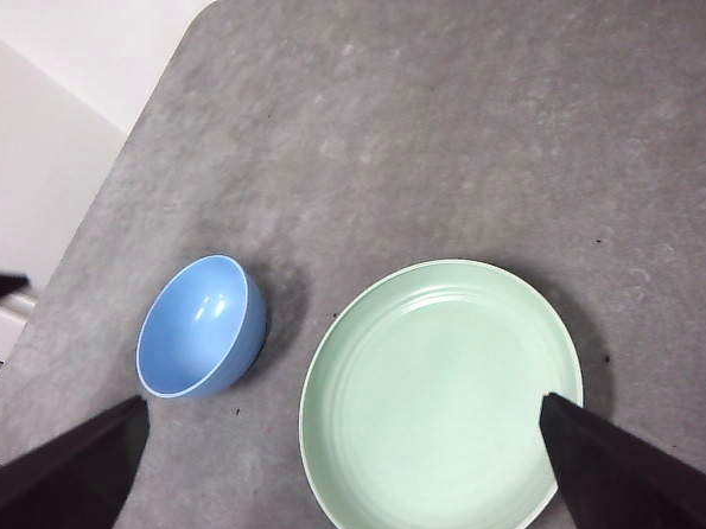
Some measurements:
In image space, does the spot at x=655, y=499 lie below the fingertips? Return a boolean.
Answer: True.
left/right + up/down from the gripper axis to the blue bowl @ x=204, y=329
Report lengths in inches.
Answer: It's 5.4 in left and 6.4 in down in the gripper's frame.
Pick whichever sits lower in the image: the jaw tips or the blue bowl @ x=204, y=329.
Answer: In the image, the jaw tips appear lower than the blue bowl @ x=204, y=329.
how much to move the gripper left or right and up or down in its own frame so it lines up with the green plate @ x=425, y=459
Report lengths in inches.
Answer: You'd move 2.1 in right and 6.5 in down.
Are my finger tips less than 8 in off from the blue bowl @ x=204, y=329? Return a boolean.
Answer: false
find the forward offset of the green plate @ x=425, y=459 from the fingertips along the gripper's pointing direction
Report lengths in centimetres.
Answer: I'd say 18.4 cm.
